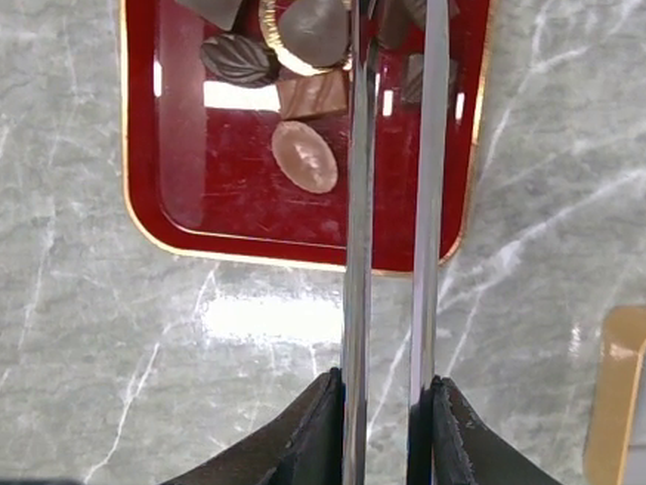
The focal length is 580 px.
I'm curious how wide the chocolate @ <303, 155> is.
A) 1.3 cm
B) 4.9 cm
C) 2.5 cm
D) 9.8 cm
C)
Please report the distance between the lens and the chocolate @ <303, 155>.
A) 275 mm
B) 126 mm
A)
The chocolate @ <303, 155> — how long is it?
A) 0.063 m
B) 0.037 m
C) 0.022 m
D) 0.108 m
B)
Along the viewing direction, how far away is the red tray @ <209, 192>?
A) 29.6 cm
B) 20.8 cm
A)
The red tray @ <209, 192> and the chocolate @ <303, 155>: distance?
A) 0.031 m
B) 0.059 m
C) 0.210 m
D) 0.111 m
B)
